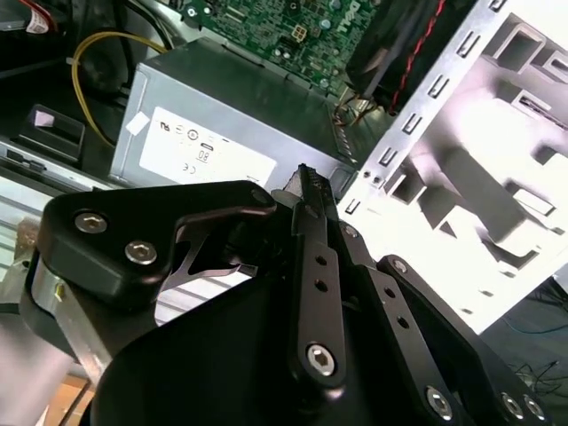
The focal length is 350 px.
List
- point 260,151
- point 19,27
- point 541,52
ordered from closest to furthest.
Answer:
point 260,151
point 19,27
point 541,52

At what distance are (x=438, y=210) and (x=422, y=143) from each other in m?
0.07

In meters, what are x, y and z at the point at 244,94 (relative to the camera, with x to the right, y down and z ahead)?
(-0.026, -0.077, 0.234)

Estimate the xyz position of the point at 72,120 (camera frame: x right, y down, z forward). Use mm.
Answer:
(-131, -56, 216)

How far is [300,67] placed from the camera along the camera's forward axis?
0.32 meters

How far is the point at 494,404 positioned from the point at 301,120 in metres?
0.20

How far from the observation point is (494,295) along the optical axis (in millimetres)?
483

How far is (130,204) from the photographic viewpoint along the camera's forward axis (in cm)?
8.7

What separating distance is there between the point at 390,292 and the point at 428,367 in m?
0.03

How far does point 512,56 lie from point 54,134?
359mm

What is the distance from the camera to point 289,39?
307 millimetres

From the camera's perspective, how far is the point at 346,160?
0.22 metres

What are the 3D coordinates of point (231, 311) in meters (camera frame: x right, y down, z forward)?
(-0.011, 0.022, 0.077)

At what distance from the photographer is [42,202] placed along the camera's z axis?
0.23 m

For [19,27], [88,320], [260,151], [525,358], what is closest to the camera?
[88,320]

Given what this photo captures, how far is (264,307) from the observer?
0.08 meters

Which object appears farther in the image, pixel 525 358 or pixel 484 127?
pixel 525 358

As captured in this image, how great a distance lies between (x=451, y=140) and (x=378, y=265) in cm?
29.3

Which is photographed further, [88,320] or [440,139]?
[440,139]

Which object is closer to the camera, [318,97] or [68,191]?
[68,191]

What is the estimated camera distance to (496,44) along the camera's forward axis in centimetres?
28.4

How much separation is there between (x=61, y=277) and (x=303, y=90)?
0.30 meters

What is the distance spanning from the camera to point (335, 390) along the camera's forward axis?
0.203ft
